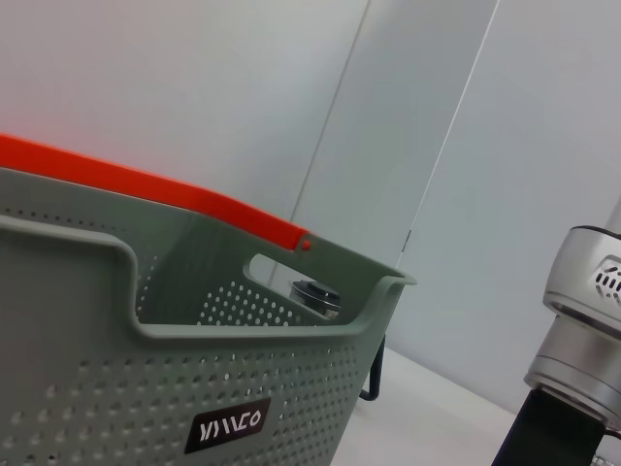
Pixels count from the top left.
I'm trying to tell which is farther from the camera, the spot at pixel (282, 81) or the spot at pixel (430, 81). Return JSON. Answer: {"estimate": "spot at pixel (430, 81)"}
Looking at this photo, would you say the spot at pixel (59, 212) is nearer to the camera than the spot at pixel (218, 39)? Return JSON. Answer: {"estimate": true}
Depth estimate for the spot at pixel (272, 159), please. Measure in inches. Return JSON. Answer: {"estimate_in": 26.5}
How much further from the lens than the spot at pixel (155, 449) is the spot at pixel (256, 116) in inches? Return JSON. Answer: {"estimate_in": 13.9}
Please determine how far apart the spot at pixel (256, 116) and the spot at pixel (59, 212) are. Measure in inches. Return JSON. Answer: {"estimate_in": 9.4}
